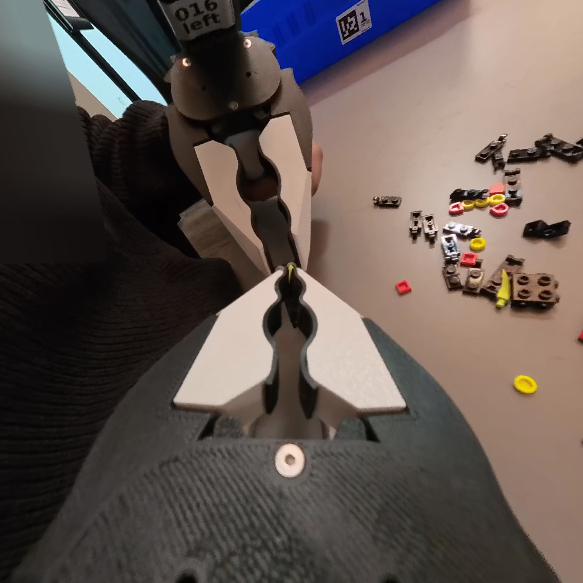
**The spot at (143, 264) and the spot at (485, 236): which one is nearer to the camera?**
the spot at (485, 236)

**How far away does the spot at (475, 208) sit from the point where this was shot?**
17.0 centimeters

**How far back from the lens is the spot at (361, 389)?**
6.8 centimeters

**i need the depth for the spot at (475, 275)**
14.7 centimeters

**Which is closer to where the photo was taken from, the spot at (504, 296) or the spot at (356, 84)?**
the spot at (504, 296)

